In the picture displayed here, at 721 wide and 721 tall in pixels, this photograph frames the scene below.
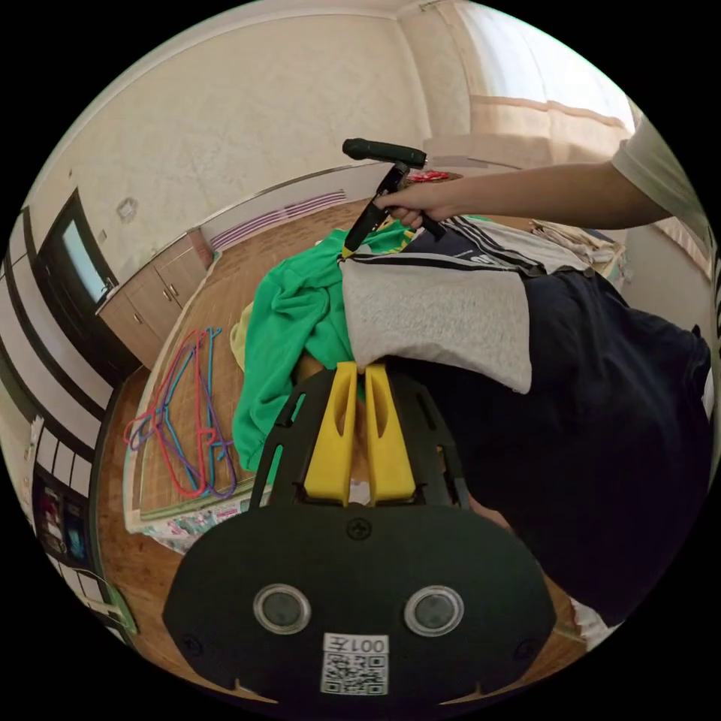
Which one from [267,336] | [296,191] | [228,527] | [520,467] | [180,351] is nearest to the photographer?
[228,527]

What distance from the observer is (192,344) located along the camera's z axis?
0.472 metres

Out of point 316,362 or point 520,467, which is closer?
point 520,467

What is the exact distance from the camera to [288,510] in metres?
0.049

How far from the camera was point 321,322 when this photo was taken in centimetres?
25.5

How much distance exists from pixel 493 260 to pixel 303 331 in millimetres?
359

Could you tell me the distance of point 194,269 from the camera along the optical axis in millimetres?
1165

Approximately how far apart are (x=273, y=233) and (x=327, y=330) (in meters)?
1.545

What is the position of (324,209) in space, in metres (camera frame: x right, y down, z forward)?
(-0.369, -1.402, 1.581)

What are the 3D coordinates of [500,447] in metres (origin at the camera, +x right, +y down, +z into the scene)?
(0.119, 0.072, 0.153)

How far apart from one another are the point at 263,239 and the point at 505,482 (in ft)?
5.531

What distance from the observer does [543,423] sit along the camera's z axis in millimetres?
142

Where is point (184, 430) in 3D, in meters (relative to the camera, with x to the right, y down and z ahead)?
(-0.327, 0.120, 0.286)

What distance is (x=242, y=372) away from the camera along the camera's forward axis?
1.156 feet

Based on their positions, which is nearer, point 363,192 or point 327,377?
point 327,377

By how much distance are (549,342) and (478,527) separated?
21.6 centimetres

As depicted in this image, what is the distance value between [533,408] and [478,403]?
2.12 inches

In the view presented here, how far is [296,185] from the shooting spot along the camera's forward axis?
138.0cm

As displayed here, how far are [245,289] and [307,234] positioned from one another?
58.3 centimetres

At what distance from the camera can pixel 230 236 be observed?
1.413 m

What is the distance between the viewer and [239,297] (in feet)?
1.994

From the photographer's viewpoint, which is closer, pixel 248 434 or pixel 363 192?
pixel 248 434

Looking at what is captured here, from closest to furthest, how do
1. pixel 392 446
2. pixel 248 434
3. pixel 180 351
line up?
pixel 392 446
pixel 248 434
pixel 180 351
